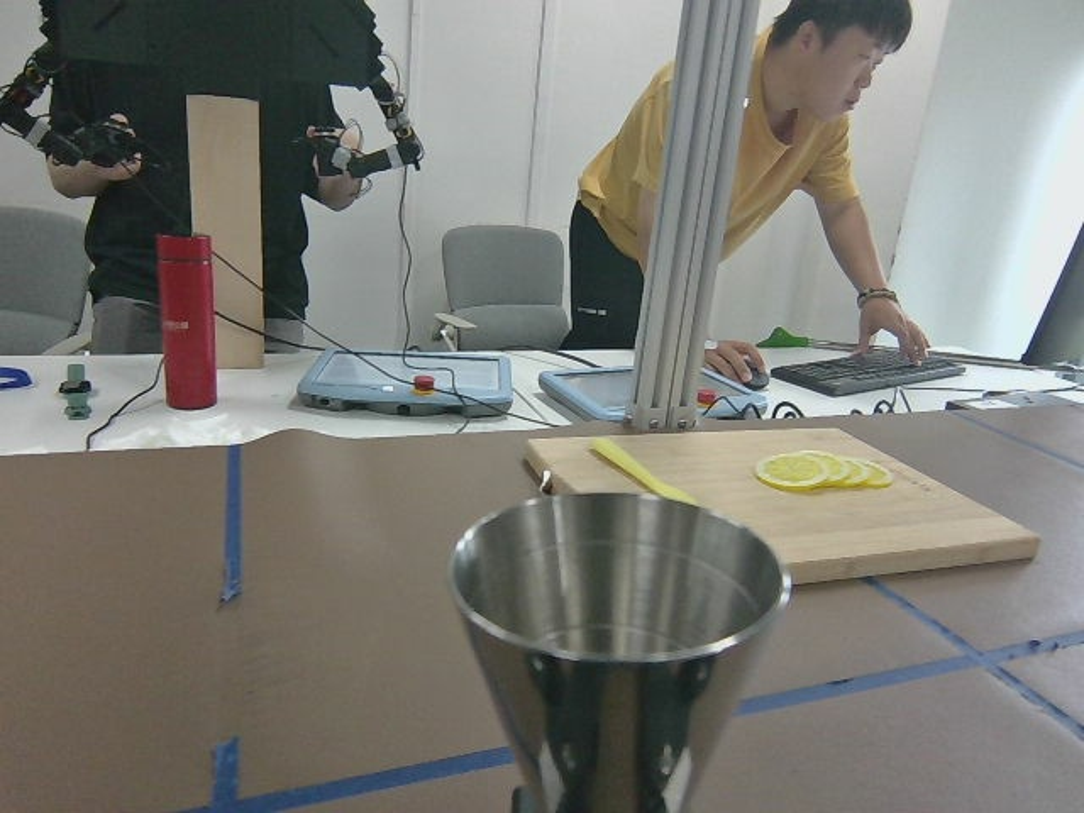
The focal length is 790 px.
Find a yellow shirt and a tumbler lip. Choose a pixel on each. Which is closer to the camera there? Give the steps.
Yellow shirt: at (773, 168), depth ≈ 168.0 cm
Tumbler lip: at (471, 617), depth ≈ 16.2 cm
Comparison: 16.2 < 168.0
Closer: tumbler lip
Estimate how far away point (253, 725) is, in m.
0.356
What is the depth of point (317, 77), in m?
1.134
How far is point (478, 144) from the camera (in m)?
2.525
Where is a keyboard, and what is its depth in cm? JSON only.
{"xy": [883, 368], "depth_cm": 148.9}
